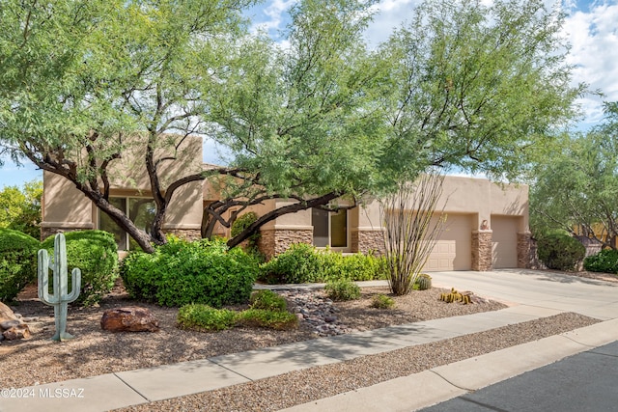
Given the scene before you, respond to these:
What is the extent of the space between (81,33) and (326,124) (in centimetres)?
377

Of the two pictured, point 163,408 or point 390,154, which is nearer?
point 163,408

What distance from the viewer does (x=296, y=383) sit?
5633mm

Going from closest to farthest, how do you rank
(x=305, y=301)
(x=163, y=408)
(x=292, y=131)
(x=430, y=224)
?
(x=163, y=408)
(x=292, y=131)
(x=305, y=301)
(x=430, y=224)

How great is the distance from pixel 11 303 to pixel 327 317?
617 centimetres

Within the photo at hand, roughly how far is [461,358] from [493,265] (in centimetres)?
1467

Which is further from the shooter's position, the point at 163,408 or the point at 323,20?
the point at 323,20

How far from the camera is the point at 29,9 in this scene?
6.24 m

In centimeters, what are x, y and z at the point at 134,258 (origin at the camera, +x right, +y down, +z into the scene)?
(-361, 108, 1044)

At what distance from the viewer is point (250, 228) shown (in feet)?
37.0

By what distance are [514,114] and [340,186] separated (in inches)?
132

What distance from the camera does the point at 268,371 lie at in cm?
605

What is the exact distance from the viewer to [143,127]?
926 centimetres

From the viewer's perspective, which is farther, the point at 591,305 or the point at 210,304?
the point at 591,305

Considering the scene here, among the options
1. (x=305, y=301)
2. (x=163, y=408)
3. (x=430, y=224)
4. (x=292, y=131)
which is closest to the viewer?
(x=163, y=408)

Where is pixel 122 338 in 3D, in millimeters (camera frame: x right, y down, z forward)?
(-2698, 1910, 7277)

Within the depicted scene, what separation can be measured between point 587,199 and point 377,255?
943 centimetres

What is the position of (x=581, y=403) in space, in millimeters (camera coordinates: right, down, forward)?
(2846, 2065, 5258)

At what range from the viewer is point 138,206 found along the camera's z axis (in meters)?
14.5

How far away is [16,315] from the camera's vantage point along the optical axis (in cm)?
841

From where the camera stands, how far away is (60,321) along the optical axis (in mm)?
7074

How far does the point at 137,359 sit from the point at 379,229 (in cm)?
1220

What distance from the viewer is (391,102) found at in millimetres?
9375
